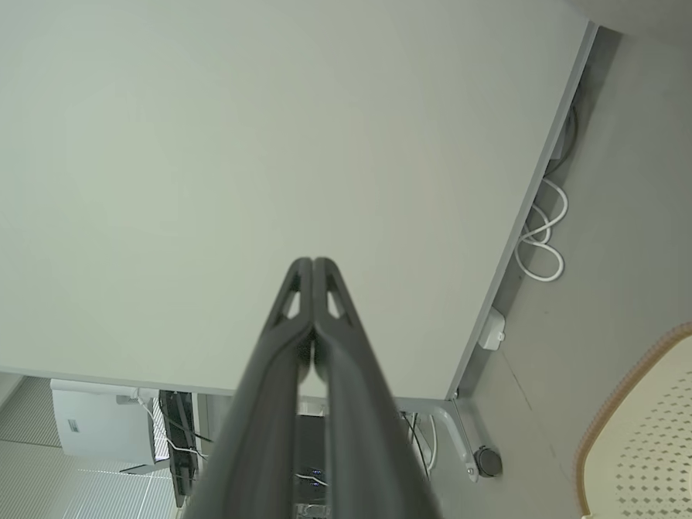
Input: Of the spot at (48, 52) and the spot at (10, 206), which has the smaller depth?
[a] the spot at (10, 206)
[b] the spot at (48, 52)
Output: b
Input: Of the spot at (143, 390) and the spot at (130, 49), which has the smaller depth?
[a] the spot at (130, 49)
[b] the spot at (143, 390)
Output: a
Input: Of the spot at (56, 186) and the spot at (22, 319), which has the smaller depth?
[a] the spot at (22, 319)
[b] the spot at (56, 186)
Output: b
Input: The spot at (48, 52) and the spot at (10, 206): distance?
[a] 3.009 m
[b] 0.667 m
[c] 0.314 m
[d] 1.416 m
Output: c
